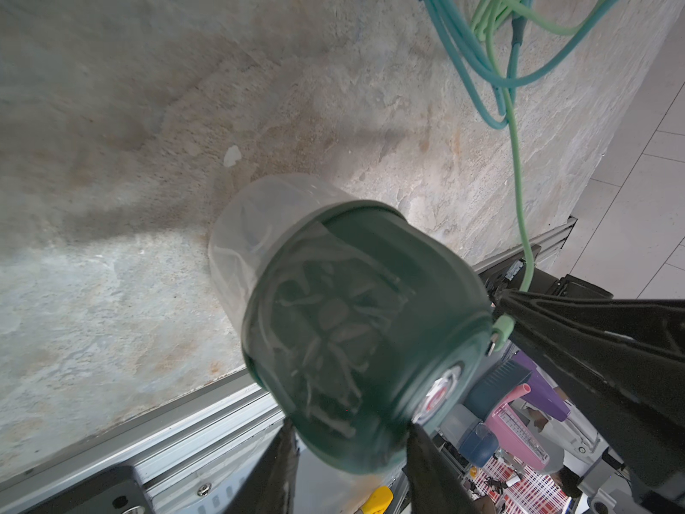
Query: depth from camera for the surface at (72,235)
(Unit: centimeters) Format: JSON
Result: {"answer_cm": 10.6}
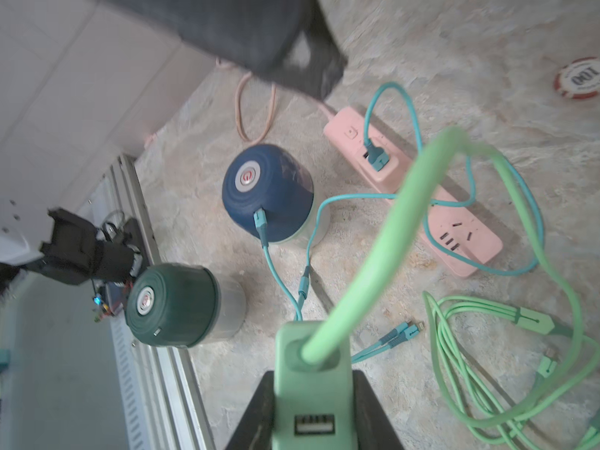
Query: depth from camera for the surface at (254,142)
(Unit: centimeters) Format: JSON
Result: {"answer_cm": 43.3}
